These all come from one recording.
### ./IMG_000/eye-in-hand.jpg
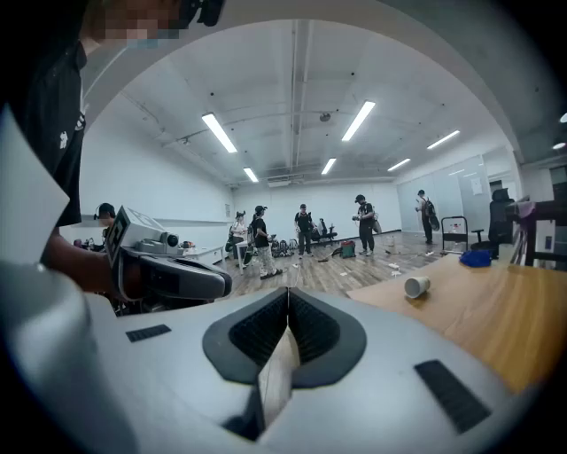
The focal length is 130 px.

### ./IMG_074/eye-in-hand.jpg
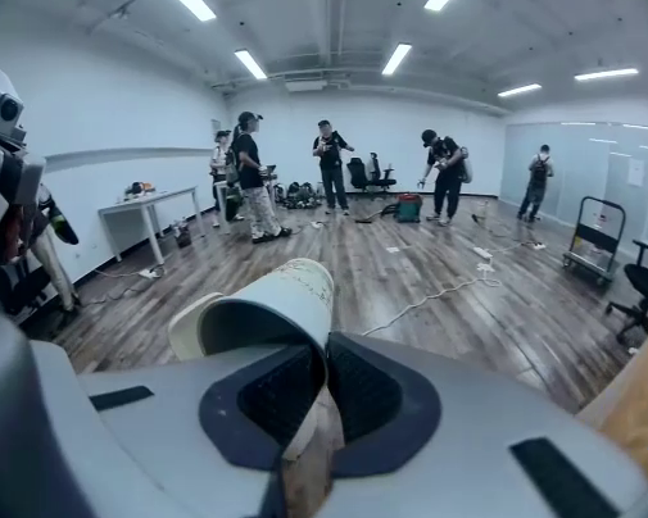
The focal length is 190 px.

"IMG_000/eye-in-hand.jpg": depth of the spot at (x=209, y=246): 12.4 ft
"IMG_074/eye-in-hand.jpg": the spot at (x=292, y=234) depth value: 8.3 ft
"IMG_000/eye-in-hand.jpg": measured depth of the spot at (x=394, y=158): 15.7 ft
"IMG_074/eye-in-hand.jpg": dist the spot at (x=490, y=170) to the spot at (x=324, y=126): 17.2 ft
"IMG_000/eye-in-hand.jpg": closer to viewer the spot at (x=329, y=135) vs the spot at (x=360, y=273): the spot at (x=360, y=273)
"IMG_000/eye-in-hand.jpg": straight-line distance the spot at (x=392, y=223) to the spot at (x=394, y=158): 10.0 ft
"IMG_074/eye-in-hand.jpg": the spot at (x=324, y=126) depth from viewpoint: 8.9 ft
